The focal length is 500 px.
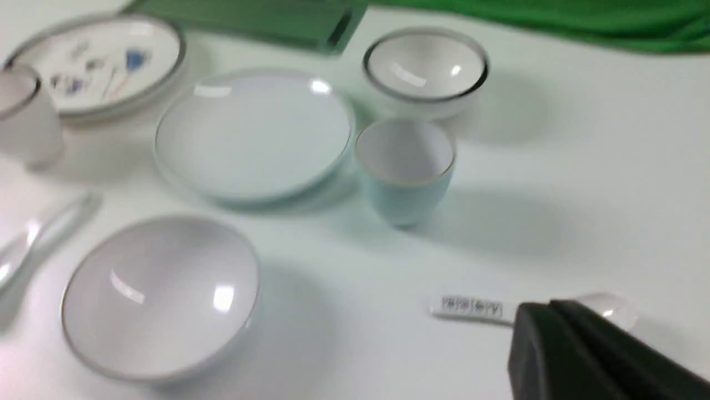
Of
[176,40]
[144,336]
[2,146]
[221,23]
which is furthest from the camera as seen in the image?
[221,23]

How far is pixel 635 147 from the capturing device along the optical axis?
46.7cm

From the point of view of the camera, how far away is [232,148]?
456 millimetres

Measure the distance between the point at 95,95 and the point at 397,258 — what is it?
35.1cm

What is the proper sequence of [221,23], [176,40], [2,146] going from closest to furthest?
[2,146] < [176,40] < [221,23]

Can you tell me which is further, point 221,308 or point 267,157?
point 267,157

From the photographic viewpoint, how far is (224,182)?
42.9 cm

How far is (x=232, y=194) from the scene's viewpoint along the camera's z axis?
418 millimetres

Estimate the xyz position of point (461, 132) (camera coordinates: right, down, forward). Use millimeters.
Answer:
(92, -73, 481)

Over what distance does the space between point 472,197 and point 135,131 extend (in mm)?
320

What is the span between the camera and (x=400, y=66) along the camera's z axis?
1.623ft

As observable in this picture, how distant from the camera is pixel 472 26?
0.59 meters

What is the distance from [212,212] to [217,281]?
6.9 centimetres

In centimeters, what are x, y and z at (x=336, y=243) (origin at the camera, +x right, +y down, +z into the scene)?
(-2.2, 2.8, 40.2)

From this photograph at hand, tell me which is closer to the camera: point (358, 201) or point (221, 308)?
point (221, 308)

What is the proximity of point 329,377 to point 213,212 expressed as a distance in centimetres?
17.2

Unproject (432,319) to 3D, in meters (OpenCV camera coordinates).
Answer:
(0.048, 0.079, 0.362)

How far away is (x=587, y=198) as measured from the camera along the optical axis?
0.43m

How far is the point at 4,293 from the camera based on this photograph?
37.4 centimetres

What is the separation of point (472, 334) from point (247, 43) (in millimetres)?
411

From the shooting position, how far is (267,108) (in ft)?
1.61

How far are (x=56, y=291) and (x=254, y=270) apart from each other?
0.15 m

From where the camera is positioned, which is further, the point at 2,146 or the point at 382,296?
the point at 2,146
